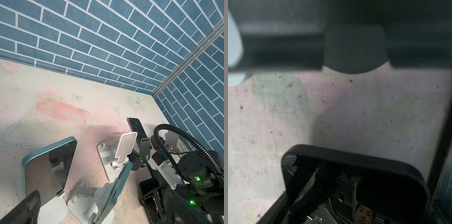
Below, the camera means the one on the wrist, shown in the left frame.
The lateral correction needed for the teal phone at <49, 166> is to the left.
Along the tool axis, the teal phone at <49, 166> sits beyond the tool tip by 2.6 in.
